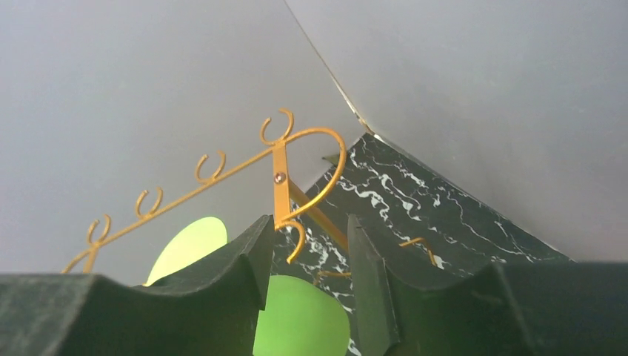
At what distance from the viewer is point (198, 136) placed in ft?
1.71

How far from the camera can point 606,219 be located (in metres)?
0.27

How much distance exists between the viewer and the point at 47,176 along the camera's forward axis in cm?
44.1

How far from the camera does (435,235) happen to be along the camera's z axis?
497 mm

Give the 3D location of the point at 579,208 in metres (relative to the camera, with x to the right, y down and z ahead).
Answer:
(0.238, 0.024, 0.285)

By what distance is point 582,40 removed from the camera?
0.17 meters

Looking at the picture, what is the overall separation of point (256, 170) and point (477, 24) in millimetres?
460

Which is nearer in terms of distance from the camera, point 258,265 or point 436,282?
point 436,282

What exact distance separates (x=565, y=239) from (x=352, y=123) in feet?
1.36

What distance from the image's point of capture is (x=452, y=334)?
1.90 inches

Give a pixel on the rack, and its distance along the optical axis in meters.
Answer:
(281, 170), 0.237 meters

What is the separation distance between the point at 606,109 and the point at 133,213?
0.59 metres

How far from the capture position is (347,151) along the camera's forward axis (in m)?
0.69

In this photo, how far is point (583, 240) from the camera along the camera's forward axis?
33.0 cm

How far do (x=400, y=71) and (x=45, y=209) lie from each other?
1.713 ft

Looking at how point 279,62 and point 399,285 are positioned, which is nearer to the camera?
point 399,285

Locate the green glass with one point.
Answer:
[300,319]

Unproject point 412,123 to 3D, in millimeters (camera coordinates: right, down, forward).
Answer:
(138, -81, 453)

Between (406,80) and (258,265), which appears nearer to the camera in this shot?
(258,265)
